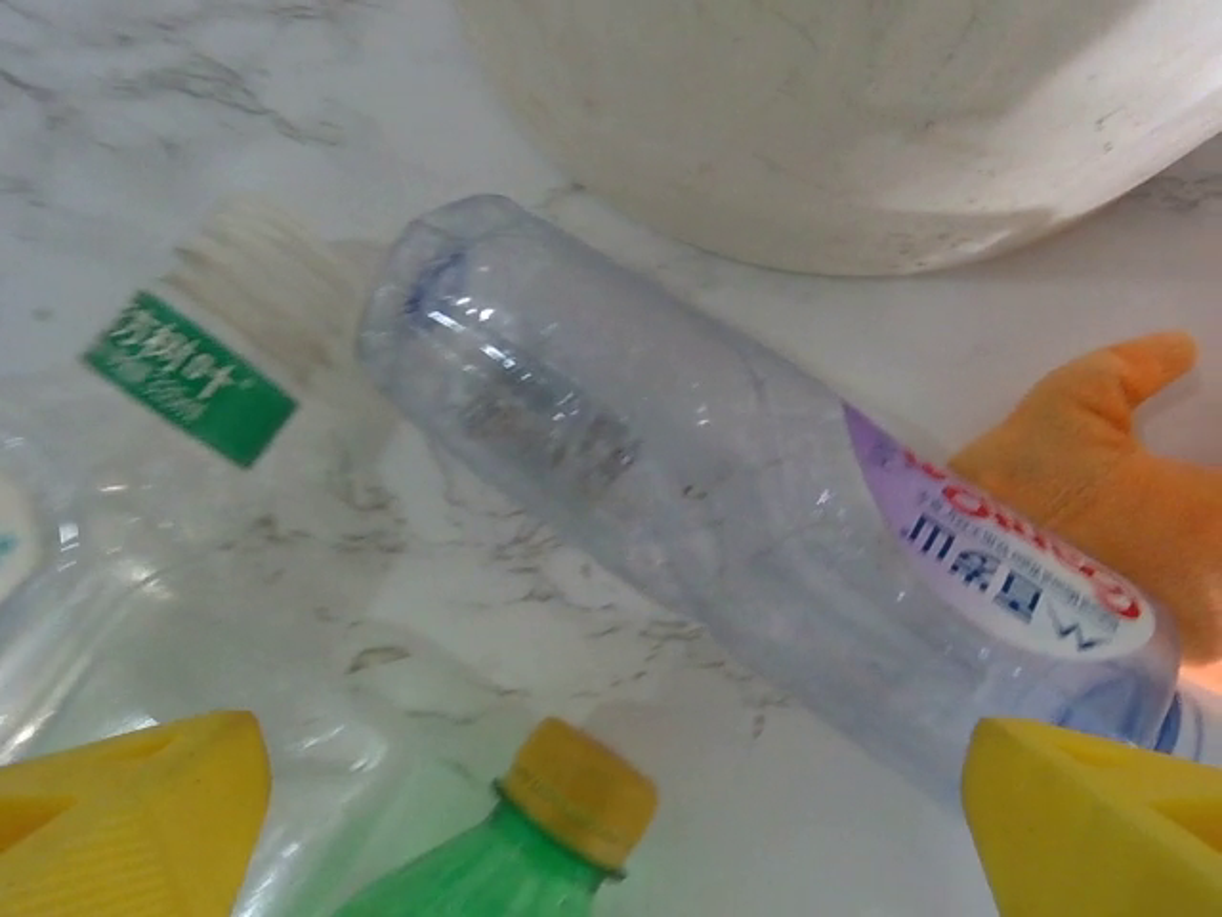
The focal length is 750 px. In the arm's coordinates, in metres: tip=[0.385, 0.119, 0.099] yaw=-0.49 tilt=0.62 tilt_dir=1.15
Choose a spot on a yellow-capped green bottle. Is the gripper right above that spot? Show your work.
Yellow-capped green bottle: at (564, 793)
Spot straight below the gripper: (633, 687)
Offset right in the picture ≈ -0.013 m
Offset up in the picture ≈ -0.017 m
Picture right, in the arm's axes = (cos(yaw), sin(yaw)) = (cos(-0.49), sin(-0.49)) = (0.882, -0.471)
Picture up, in the arm's axes = (-sin(yaw), cos(yaw)) = (0.471, 0.882)
Move = offset right × picture right + offset up × picture up = -0.013 × (0.882, -0.471) + (-0.017) × (0.471, 0.882) = (-0.019, -0.009) m
New position = tip + move = (0.385, 0.119) + (-0.019, -0.009) = (0.366, 0.110) m
Length of the move = √((-0.019)² + (-0.009)²) = 0.021 m
Lined up (within 0.02 m)? 0.021 ≥ 0.02, so no
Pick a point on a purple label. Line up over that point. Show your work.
Purple label: at (997, 558)
Spot straight below the gripper: (633, 687)
Offset right in the picture ≈ 0.062 m
Offset up in the picture ≈ 0.026 m
Picture right, in the arm's axes = (cos(yaw), sin(yaw)) = (cos(-0.49), sin(-0.49)) = (0.882, -0.471)
Picture up, in the arm's axes = (-sin(yaw), cos(yaw)) = (0.471, 0.882)
Move = offset right × picture right + offset up × picture up = 0.062 × (0.882, -0.471) + 0.026 × (0.471, 0.882) = (0.067, -0.006) m
New position = tip + move = (0.385, 0.119) + (0.067, -0.006) = (0.452, 0.113) m
Length of the move = √(0.067² + (-0.006)²) = 0.067 m
Already lined up (within 0.02 m)? 0.067 ≥ 0.02, so no
